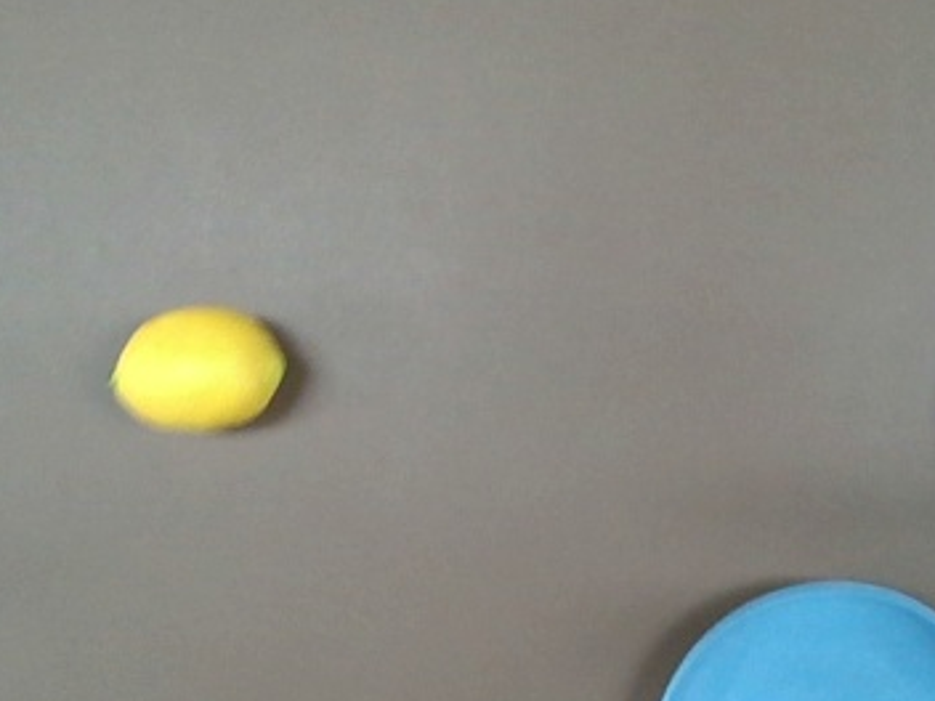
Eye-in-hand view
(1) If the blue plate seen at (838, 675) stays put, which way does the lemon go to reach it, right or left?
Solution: right
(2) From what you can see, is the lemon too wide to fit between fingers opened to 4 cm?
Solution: Yes.
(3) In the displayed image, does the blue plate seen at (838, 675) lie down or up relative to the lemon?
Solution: down
